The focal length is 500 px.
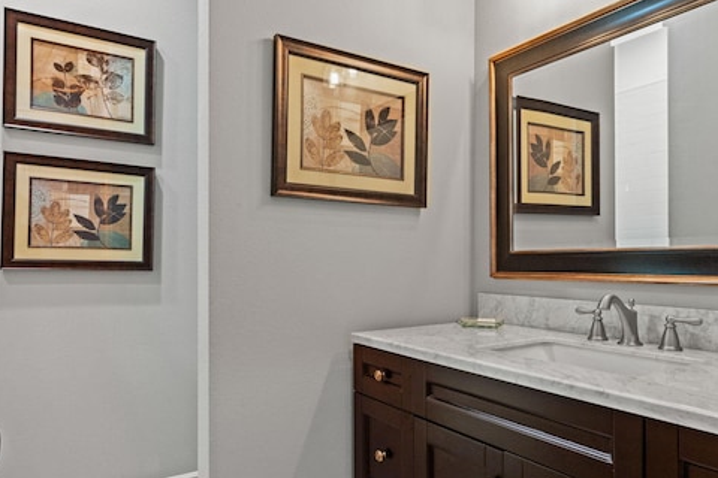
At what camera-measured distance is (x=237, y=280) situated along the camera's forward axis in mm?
1604

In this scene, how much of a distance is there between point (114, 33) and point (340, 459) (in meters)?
2.15

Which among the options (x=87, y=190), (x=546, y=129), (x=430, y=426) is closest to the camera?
(x=430, y=426)

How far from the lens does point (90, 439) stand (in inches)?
87.3

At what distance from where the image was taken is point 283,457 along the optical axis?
1647 millimetres

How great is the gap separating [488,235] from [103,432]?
196cm

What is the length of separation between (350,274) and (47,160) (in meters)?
1.45

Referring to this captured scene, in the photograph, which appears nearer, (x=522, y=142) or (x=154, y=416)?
(x=522, y=142)

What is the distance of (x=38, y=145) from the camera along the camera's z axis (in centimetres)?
219

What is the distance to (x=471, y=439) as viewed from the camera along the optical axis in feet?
4.12

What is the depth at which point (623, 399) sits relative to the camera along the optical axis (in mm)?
919

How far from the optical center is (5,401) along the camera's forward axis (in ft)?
6.73

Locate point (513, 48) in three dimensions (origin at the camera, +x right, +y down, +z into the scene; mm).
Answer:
(603, -737, 1973)

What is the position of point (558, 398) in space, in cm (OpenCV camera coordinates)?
(43, 35, 105)

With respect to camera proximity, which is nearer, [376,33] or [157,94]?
[376,33]

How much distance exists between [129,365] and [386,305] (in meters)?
1.32

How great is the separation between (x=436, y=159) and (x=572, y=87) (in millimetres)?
555

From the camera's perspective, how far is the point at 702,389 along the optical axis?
953 millimetres

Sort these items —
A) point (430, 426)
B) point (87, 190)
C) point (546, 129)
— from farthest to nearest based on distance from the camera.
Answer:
point (87, 190)
point (546, 129)
point (430, 426)

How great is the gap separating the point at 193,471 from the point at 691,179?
8.12 feet

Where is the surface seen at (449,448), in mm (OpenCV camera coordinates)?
(248, 576, 1317)

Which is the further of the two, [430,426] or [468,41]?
[468,41]

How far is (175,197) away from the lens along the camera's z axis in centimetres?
250
